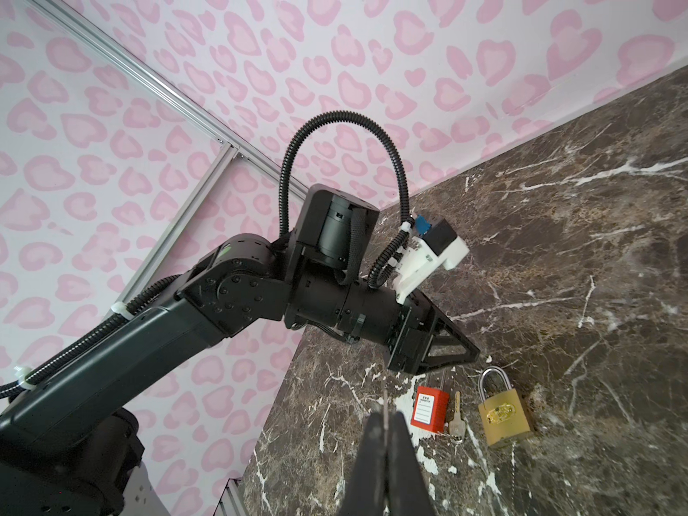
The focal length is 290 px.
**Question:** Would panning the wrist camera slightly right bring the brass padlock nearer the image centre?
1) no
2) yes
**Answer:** 2) yes

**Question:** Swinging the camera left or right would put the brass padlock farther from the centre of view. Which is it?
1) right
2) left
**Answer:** 2) left

